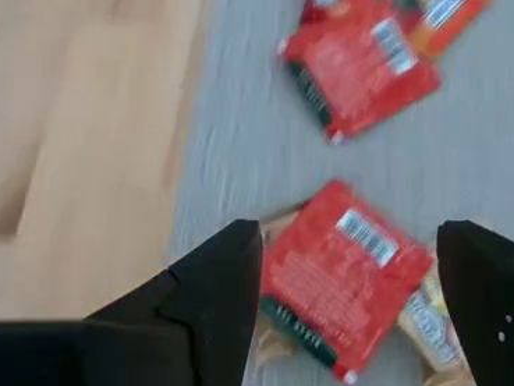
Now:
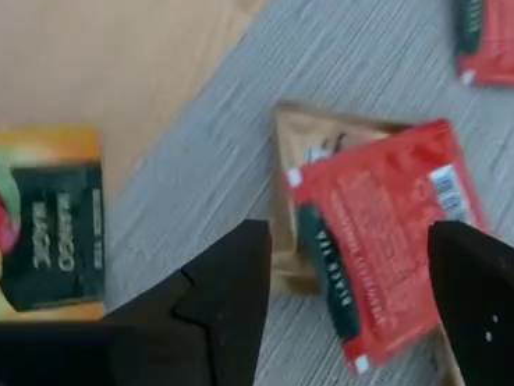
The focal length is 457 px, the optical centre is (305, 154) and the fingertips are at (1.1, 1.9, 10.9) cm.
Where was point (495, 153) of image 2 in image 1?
[384, 177]
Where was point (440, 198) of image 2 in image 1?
[352, 236]
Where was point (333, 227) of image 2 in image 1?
[284, 299]
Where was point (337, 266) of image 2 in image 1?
[299, 324]
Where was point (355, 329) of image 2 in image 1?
[334, 357]
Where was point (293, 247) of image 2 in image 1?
[266, 331]
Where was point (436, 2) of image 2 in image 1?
[289, 102]
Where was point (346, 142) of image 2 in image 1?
[272, 235]
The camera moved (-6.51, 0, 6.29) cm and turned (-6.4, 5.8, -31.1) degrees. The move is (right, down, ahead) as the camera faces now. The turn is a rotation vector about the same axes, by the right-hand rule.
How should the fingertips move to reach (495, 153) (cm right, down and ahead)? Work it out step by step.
Match in image 1: (384, 177)
Lens distortion: small
With the camera's turn undone = (384, 177) rotated by (6.4, -5.8, 31.1) degrees = (330, 153)
Shift in x = 330 - 495 = -165 px
Pixels from centre = 330 - 305 = 25 px
Depth = (focal length · move right - pixels from centre · move ahead) / shift = (457 · (-6.51) - 25 · 6.29) / (-165) = (-2975.07 - 157.25) / (-165) = -3132.32 / (-165) = 19.0 cm
Right of the camera = (x - centre x) · depth / focal length = (495 - 305) · 19.0 / 457 = 7.9 cm
Down from the camera = (y - centre y) · depth / focal length = (153 - 154) · 19.0 / 457 = 0.0 cm
From the fingertips = (right, down, depth) - fingertips = (7.9, 0.0, 19.0) - (1.1, 1.9, 10.9) = (6.8, -1.9, 8.1) cm
Between the fingers? no
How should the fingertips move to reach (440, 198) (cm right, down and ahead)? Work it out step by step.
Match in image 1: (352, 236)
Lens distortion: small
With the camera's turn undone = (352, 236) rotated by (6.4, -5.8, 31.1) degrees = (273, 187)
Shift in x = 273 - 440 = -167 px
Pixels from centre = 273 - 305 = -32 px
Depth = (focal length · move right - pixels from centre · move ahead) / shift = (457 · (-6.51) - (-32) · 6.29) / (-167) = (-2975.07 - (-201.28)) / (-167) = -2773.79 / (-167) = 16.6 cm
Right of the camera = (x - centre x) · depth / focal length = (440 - 305) · 16.6 / 457 = 4.9 cm
Down from the camera = (y - centre y) · depth / focal length = (198 - 154) · 16.6 / 457 = 1.6 cm
From the fingertips = (right, down, depth) - fingertips = (4.9, 1.6, 16.6) - (1.1, 1.9, 10.9) = (3.8, -0.3, 5.7) cm
Between the fingers? no
